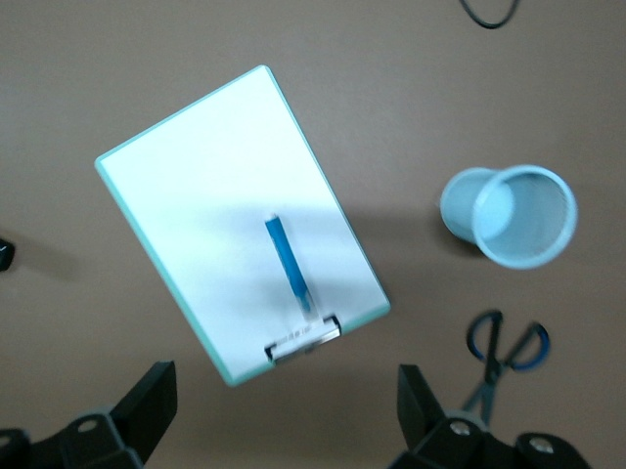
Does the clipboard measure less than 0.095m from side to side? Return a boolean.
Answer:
False
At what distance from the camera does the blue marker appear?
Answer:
~0.416m.
